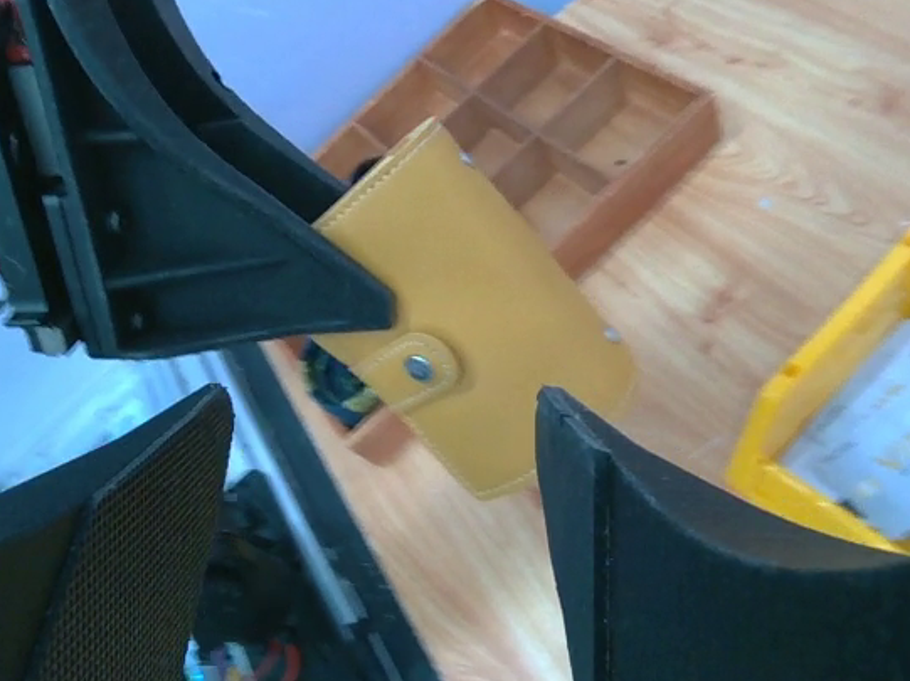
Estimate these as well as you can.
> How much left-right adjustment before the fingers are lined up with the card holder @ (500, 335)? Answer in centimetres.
Right: 3.1cm.
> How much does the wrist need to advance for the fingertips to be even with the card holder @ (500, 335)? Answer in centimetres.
5.0cm.
